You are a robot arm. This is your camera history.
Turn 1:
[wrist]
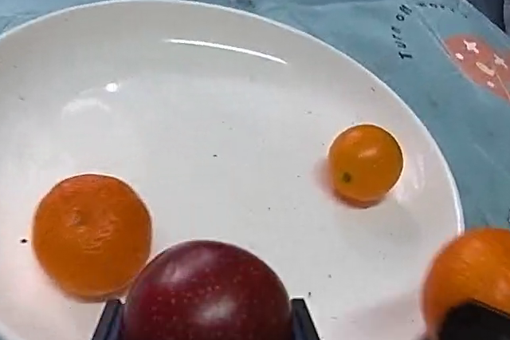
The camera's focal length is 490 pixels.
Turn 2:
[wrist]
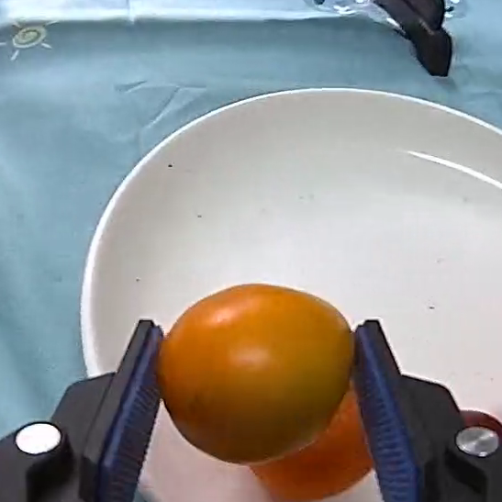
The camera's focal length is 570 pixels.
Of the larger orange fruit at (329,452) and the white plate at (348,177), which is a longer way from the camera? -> Between the larger orange fruit at (329,452) and the white plate at (348,177), the one lying at greater depth is the white plate.
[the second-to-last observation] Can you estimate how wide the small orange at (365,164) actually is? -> The true width of the small orange at (365,164) is 38mm.
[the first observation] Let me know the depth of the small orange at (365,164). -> From where the picture was taken, the small orange at (365,164) is about 227mm away.
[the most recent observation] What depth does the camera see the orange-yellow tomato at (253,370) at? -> Along the camera's viewing axis, the orange-yellow tomato at (253,370) is 97mm out.
